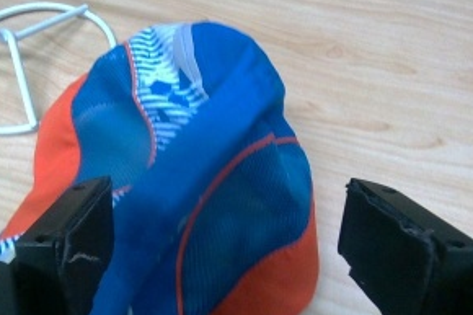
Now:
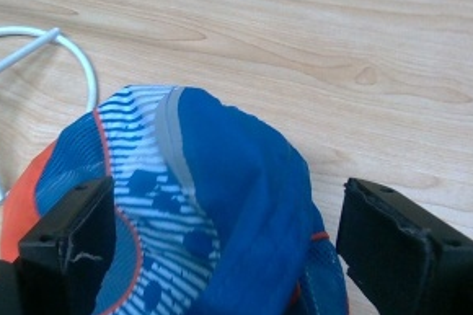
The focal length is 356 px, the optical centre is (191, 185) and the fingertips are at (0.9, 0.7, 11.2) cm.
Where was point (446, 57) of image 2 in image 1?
[397, 42]
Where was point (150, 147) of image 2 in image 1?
[168, 67]
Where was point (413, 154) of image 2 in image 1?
[369, 107]
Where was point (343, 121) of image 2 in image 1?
[315, 82]
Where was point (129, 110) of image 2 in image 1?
[151, 43]
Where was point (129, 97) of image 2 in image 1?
[152, 34]
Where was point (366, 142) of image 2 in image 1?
[333, 97]
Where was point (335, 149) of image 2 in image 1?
[308, 101]
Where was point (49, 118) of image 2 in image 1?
[76, 71]
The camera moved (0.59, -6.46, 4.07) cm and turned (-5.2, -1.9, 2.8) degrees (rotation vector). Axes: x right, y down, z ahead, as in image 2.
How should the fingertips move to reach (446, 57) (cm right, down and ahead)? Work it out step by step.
In image 1: (397, 42)
Lens distortion: small
With the camera's turn undone = (397, 42) rotated by (5.2, 1.9, -2.8) degrees = (414, -12)
Disparity in y = -12 - 57 = -69 px
Pixels from centre = -12 - 185 = -197 px
Depth = (focal length × move down - pixels from centre × move ahead) / disparity = (356 × (-6.46) - (-197) × 4.07) / (-69) = (-2299.76 - (-801.79)) / (-69) = -1497.97 / (-69) = 21.7 cm
Right of the camera ≈ 15.7 cm
Down from the camera ≈ -7.9 cm
Offset = (right, down, depth) - fingertips = (15.7, -7.9, 21.7) - (0.9, 0.7, 11.2) = (14.8, -8.6, 10.5) cm
Would the fingertips close on that exact spot? no
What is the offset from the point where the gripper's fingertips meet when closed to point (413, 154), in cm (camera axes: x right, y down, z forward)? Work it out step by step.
In image 1: (369, 107)
Lens distortion: small
With the camera's turn undone = (369, 107) rotated by (5.2, 1.9, -2.8) degrees = (384, 61)
Disparity in y = 61 - 154 = -93 px
Pixels from centre = 61 - 185 = -124 px
Depth = (focal length × move down - pixels from centre × move ahead) / disparity = (356 × (-6.46) - (-124) × 4.07) / (-93) = (-2299.76 - (-504.68)) / (-93) = -1795.08 / (-93) = 19.3 cm
Right of the camera = (x - centre x) × depth / focal length = (413 - 191) × 19.3 / 356 = 12.0 cm
Down from the camera = (y - centre y) × depth / focal length = (154 - 185) × 19.3 / 356 = -1.7 cm
Offset = (right, down, depth) - fingertips = (12.0, -1.7, 19.3) - (0.9, 0.7, 11.2) = (11.1, -2.4, 8.1) cm
Would the fingertips close on that exact spot? no
